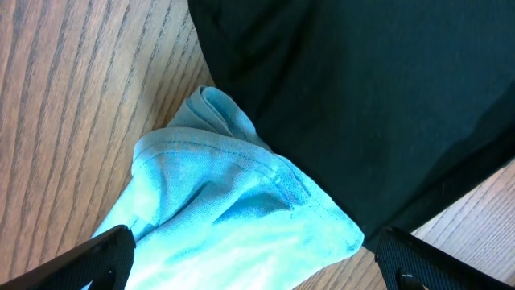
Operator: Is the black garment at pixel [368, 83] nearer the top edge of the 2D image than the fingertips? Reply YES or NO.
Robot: YES
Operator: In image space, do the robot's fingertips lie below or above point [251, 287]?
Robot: above
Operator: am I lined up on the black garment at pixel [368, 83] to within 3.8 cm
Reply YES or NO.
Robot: NO
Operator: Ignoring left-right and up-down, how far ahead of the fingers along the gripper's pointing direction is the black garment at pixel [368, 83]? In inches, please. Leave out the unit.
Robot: 4.1
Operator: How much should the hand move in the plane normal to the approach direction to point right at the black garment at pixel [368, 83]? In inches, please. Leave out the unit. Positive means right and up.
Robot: 3.0, 1.4
